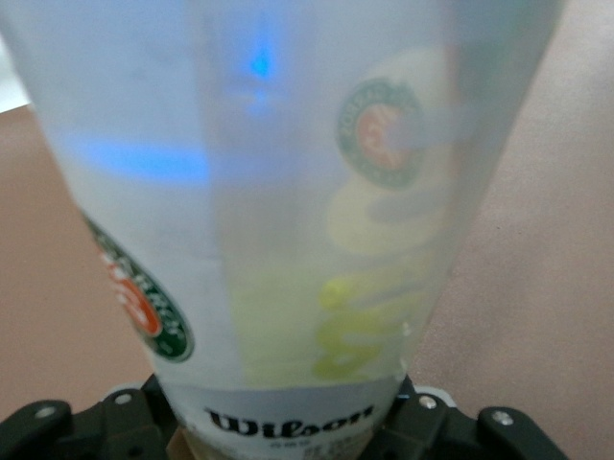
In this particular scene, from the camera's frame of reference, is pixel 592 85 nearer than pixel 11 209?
No

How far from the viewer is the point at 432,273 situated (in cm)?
9.6

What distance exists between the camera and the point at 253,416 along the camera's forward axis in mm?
68

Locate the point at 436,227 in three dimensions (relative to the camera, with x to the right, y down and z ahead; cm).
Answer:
(2.9, -0.2, 8.6)

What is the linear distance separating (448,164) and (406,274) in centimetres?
2.6

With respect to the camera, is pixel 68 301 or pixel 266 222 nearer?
pixel 266 222

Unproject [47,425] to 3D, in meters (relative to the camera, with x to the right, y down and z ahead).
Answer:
(-0.069, 0.051, 0.097)

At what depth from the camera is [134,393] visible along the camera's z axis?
11.4 cm

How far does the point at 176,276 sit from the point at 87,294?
0.185 metres

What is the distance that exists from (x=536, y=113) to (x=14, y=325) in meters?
0.437

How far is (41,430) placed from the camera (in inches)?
3.76

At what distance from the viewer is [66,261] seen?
0.720ft

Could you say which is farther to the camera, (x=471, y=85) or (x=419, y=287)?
(x=419, y=287)

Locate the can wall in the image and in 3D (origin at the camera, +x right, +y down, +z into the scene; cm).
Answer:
[288,241], at (-0.3, 0.1, 5.2)

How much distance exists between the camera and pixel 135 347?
0.594 feet

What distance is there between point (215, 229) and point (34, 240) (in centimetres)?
24.3

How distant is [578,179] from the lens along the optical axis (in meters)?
0.281

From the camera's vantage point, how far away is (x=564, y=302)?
202 millimetres
